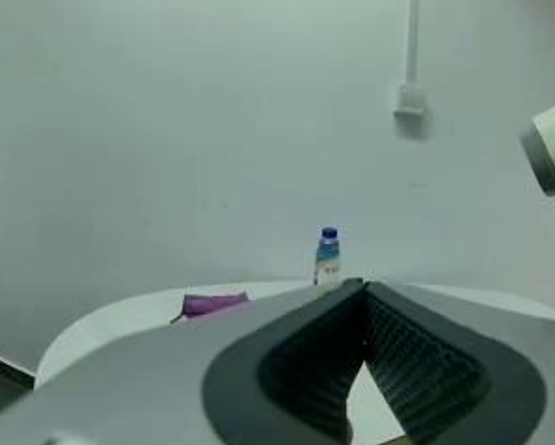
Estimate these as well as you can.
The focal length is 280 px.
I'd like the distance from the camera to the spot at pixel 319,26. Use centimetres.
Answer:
73.7
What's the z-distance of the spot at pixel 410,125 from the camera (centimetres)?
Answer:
79.4
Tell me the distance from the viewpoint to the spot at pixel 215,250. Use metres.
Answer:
0.930
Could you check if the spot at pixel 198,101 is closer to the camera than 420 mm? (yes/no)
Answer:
no
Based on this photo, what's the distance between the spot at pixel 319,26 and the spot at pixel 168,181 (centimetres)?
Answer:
67.8
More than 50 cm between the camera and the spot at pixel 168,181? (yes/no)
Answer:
yes
